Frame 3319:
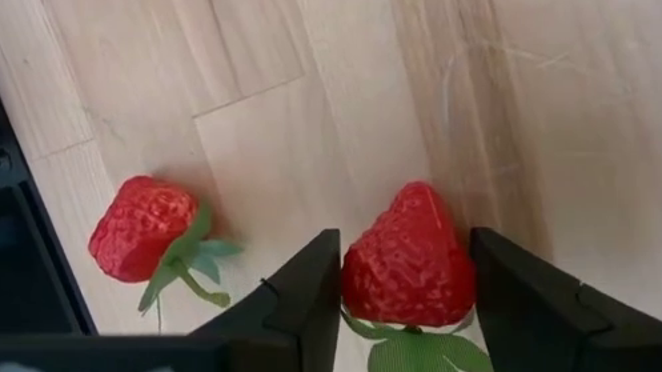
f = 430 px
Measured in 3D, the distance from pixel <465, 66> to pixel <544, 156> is 3 cm.
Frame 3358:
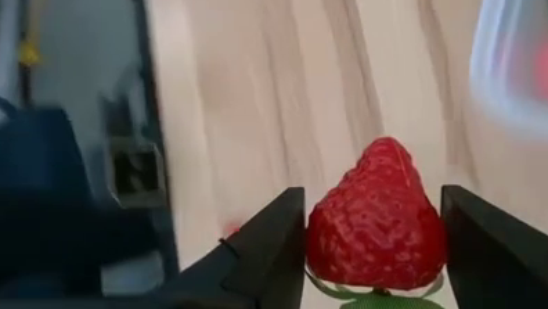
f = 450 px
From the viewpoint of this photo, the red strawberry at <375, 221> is 9 cm away.
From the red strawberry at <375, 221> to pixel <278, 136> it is 23 cm.
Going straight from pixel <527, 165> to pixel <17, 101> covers 231 cm.
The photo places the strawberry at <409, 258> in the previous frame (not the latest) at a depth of 9 cm.
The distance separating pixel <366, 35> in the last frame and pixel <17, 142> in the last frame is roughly 103 cm.
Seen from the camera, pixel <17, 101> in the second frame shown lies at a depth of 213 cm.
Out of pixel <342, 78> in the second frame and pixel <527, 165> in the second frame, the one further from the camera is pixel <342, 78> in the second frame.
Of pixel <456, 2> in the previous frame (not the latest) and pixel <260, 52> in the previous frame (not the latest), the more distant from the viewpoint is pixel <260, 52> in the previous frame (not the latest).
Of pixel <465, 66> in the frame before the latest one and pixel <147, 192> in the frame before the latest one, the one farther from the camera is pixel <147, 192> in the frame before the latest one.
